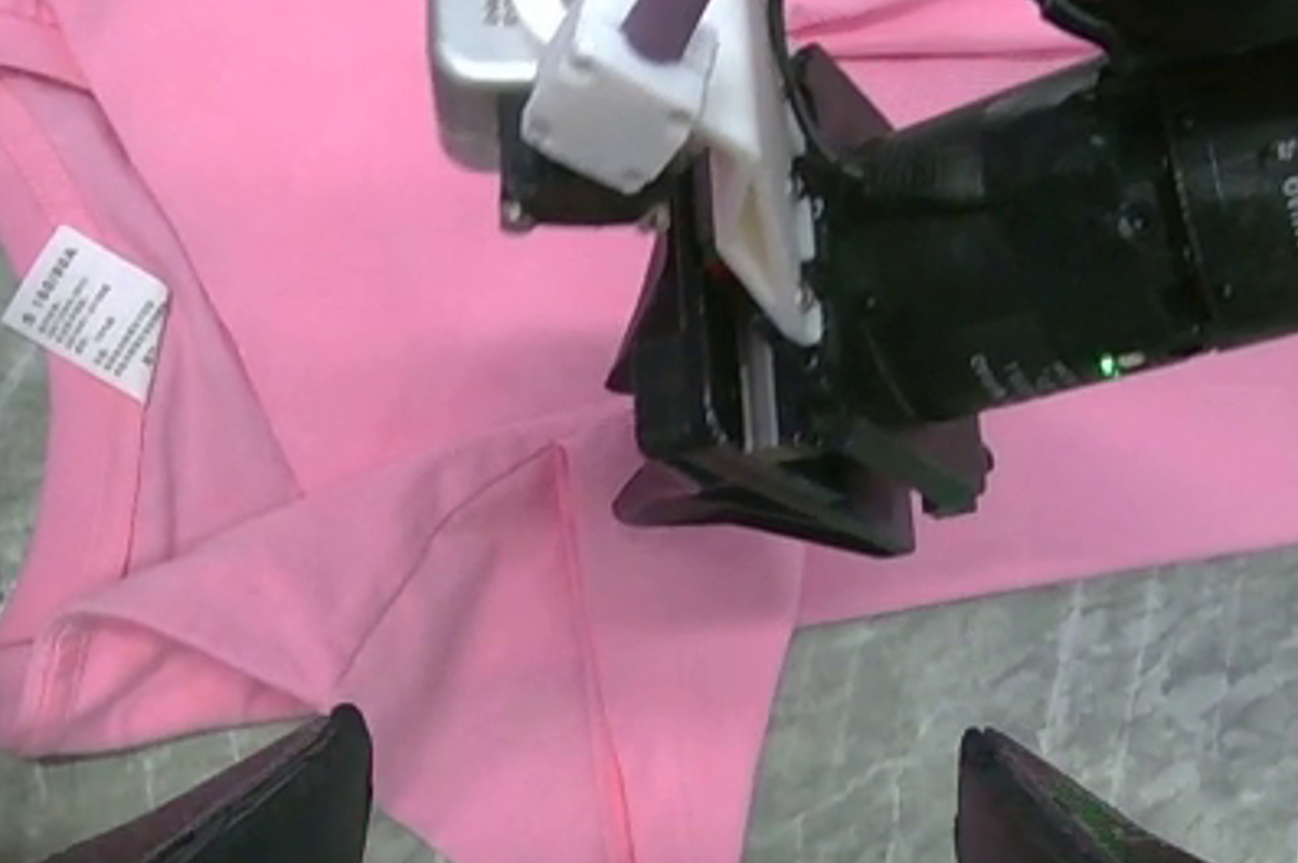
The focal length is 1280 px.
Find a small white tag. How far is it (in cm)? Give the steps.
Location: (86, 305)
Edge pixels: (26, 271), (158, 343)
Apparent size = sqrt((158 - 26)**2 + (343 - 271)**2) = 150 px
Actual size ~ 3.8 cm
Depth = focal length * actual size / apparent size = 1280 * 3.8 / 150 = 32.4 cm
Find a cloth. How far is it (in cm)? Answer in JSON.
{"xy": [168, 1], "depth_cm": 35.0}
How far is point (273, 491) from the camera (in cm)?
34.5
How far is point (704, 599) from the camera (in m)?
0.376
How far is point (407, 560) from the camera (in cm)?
32.2
